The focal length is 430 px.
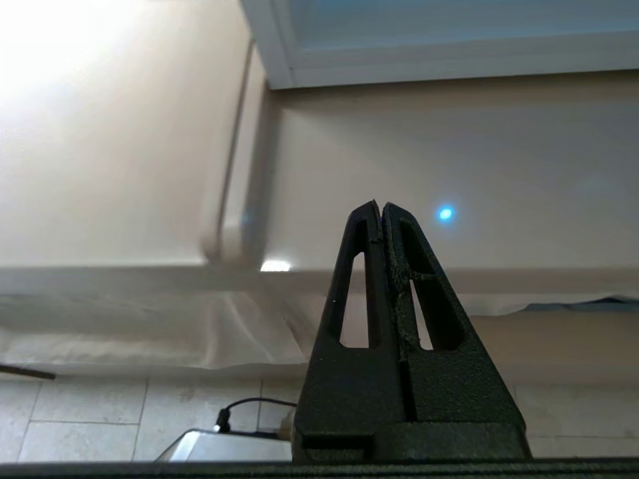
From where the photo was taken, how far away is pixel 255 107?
0.342 metres

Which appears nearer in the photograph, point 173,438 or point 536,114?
point 536,114

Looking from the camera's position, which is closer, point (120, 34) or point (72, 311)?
point (120, 34)

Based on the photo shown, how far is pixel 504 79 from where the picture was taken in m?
0.338

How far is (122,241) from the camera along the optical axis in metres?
0.339

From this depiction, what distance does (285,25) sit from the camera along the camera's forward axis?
0.306 m

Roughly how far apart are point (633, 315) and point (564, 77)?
1.829 feet

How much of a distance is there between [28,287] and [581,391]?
1.143m

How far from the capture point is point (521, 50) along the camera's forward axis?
305 mm

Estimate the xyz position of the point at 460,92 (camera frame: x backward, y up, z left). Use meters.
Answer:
(-0.340, 0.117, -0.113)

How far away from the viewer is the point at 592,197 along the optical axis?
29.0 cm

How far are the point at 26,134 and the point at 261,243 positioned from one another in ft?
0.847

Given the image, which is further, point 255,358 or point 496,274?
point 255,358

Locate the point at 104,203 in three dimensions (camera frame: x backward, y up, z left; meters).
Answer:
(-0.358, 0.029, 0.172)

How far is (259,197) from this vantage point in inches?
12.80

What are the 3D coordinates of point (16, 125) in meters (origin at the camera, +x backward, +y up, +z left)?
(-0.413, 0.105, 0.278)

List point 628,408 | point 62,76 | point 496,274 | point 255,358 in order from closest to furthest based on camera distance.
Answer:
point 496,274 < point 62,76 < point 255,358 < point 628,408

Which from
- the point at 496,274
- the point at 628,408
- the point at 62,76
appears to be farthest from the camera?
the point at 628,408

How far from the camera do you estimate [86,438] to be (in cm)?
118.0

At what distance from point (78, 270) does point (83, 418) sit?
106.8 cm

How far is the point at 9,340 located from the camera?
877mm

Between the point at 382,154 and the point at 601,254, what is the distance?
167 mm

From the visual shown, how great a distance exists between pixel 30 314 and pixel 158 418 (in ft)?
1.537
